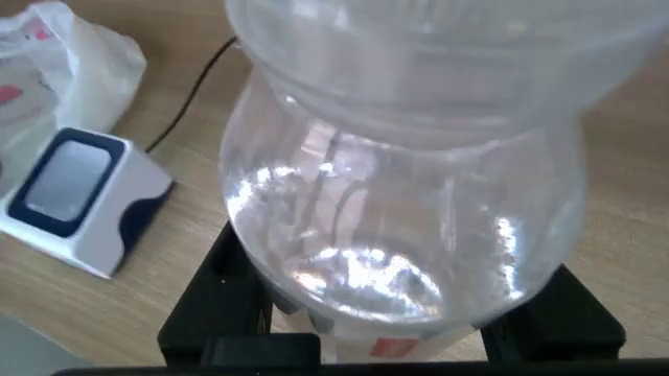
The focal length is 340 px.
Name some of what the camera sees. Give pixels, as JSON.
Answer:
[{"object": "bottle", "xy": [407, 198]}]

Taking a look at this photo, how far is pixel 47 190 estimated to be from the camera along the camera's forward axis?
0.949 ft

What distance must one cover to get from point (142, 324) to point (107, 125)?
0.711ft

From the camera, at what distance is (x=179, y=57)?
1.475ft

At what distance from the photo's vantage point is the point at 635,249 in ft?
0.805

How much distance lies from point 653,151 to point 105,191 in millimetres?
453

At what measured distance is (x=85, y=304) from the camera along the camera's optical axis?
0.969 feet

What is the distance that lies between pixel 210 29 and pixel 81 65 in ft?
0.549

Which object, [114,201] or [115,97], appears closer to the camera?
[114,201]

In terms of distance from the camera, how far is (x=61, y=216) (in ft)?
0.897

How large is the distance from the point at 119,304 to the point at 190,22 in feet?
1.313

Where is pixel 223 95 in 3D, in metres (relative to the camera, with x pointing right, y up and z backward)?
(-0.126, 0.107, -0.396)

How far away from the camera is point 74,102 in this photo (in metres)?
0.352

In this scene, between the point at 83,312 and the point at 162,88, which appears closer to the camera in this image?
the point at 83,312

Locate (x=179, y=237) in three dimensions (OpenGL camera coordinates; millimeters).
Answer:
(-142, -47, -315)

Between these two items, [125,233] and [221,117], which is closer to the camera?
[125,233]

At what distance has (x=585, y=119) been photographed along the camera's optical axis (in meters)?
0.305

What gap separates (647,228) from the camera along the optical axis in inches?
9.88
